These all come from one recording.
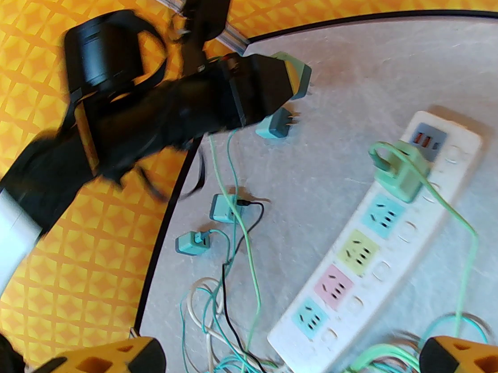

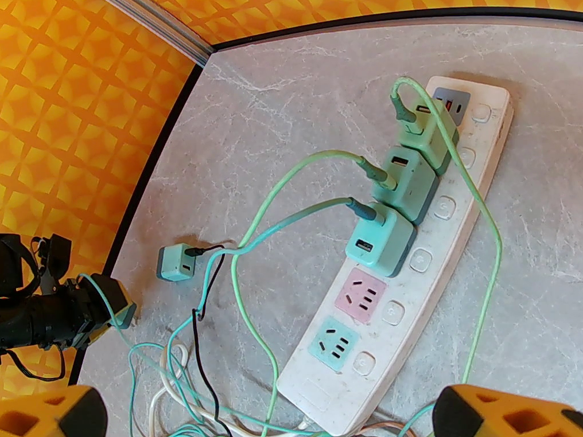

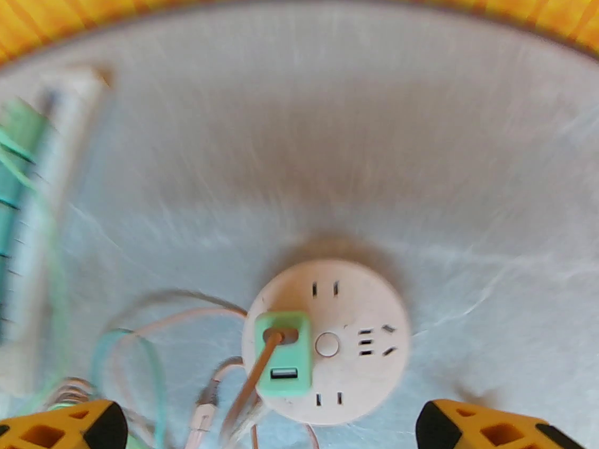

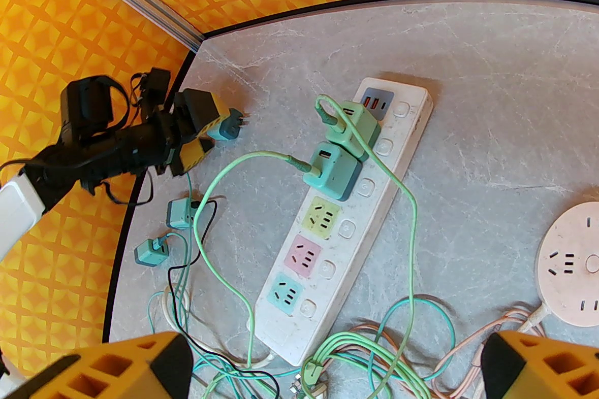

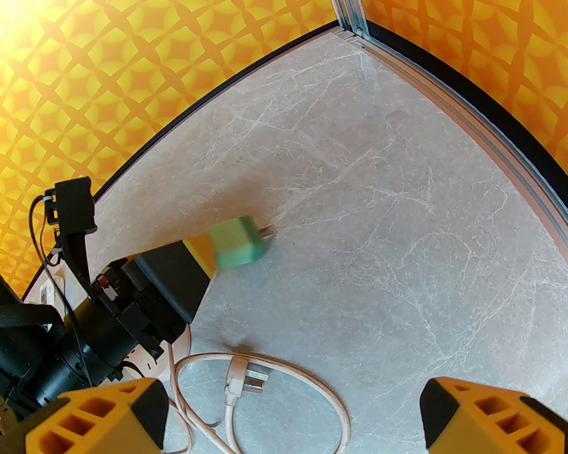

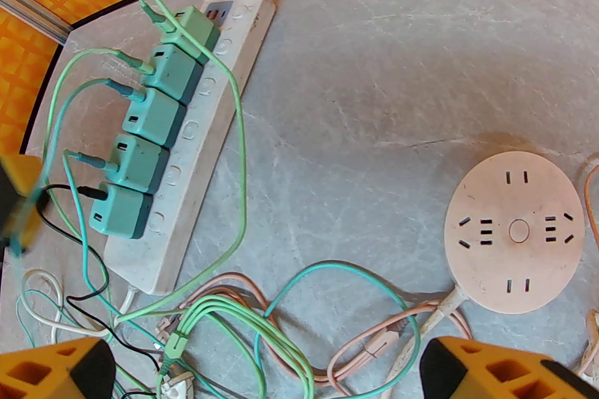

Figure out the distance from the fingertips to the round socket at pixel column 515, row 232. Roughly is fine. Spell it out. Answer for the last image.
Seventeen centimetres.

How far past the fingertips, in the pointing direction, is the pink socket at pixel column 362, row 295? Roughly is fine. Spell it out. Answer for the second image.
Sixteen centimetres.

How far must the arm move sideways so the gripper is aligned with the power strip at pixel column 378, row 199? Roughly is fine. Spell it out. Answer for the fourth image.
Right: four centimetres.

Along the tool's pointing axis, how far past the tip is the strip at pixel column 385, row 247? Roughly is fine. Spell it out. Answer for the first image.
Fifteen centimetres.

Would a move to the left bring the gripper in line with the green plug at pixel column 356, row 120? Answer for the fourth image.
No.

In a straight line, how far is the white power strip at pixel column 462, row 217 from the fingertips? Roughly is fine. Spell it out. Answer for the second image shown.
Twenty-one centimetres.

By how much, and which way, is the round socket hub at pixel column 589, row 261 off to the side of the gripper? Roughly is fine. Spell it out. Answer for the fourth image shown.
Right: twenty centimetres.

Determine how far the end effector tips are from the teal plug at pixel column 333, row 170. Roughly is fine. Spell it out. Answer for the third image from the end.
Twenty centimetres.

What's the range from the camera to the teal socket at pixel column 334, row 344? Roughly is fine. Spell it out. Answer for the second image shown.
Twenty-seven centimetres.

